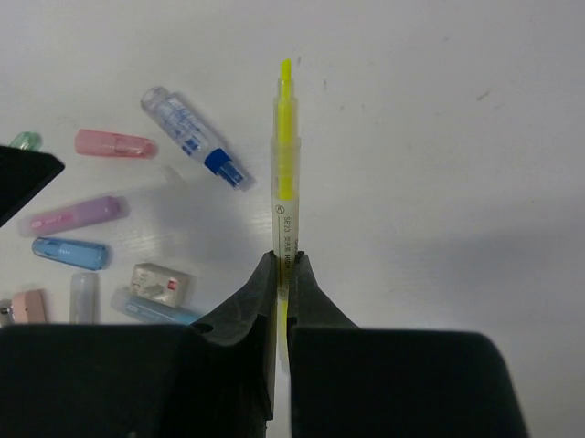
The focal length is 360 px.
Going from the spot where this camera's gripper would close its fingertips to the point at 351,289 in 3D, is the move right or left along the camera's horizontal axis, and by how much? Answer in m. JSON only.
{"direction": "right", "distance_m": 0.055}

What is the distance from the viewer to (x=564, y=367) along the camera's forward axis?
31.5 centimetres

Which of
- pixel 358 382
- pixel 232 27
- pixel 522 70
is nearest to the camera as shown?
pixel 358 382

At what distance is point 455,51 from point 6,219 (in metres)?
0.37

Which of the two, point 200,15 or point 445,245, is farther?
point 200,15

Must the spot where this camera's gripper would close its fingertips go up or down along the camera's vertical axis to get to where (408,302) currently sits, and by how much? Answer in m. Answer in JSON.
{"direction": "down", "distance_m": 0.062}

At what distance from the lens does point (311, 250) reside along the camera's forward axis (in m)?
0.35

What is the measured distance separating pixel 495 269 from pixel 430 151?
12.3 centimetres

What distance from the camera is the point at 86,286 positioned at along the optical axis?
0.37 meters

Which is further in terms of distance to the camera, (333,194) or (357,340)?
(333,194)

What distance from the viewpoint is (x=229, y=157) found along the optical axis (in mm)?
348

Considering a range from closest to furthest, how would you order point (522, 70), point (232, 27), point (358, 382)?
point (358, 382)
point (522, 70)
point (232, 27)

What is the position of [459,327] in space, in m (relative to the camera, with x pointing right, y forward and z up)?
(0.146, 0.329, -0.102)

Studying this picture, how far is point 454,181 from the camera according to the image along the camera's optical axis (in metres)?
0.33

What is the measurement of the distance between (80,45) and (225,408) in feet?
1.53

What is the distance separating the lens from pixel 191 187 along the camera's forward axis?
0.37 metres

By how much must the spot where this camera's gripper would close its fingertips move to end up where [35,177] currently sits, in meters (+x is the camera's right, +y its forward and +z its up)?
(-0.155, 0.065, 0.043)

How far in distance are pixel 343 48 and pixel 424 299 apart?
0.26 metres

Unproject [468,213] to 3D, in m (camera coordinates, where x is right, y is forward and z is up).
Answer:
(0.155, 0.330, 0.002)

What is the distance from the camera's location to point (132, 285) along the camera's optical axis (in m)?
0.36

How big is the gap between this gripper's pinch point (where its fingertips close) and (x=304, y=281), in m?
0.04

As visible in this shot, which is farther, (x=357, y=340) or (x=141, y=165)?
(x=141, y=165)

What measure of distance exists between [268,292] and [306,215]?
0.25 meters

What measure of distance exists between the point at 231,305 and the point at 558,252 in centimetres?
33.7

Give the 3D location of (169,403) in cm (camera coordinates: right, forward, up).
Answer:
(-1.2, 3.3, -1.8)

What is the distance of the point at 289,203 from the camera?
0.13 m

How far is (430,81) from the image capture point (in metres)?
0.34
